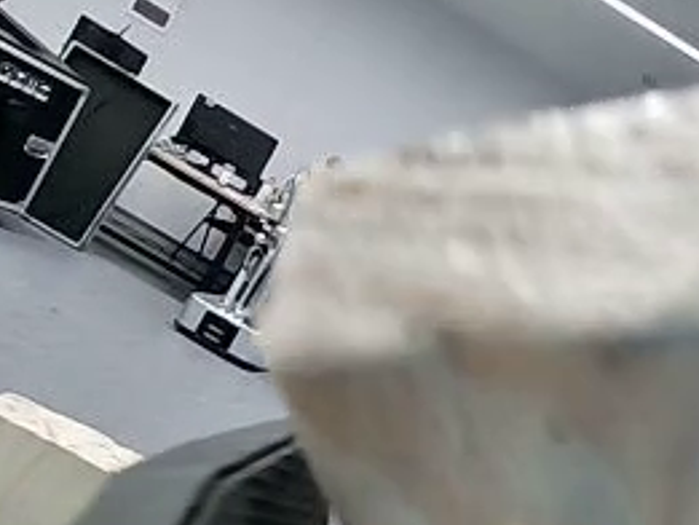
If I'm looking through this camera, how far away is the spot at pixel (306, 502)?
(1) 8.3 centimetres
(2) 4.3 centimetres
1
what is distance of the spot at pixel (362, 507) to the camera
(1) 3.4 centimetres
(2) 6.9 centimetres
2
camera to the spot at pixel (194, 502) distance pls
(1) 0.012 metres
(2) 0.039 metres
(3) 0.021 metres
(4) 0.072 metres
4
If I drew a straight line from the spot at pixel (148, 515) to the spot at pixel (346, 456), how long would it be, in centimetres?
1.8 centimetres
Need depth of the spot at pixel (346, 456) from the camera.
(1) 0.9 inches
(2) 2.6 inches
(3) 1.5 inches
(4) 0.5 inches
2
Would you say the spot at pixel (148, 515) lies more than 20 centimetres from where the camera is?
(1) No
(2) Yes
1
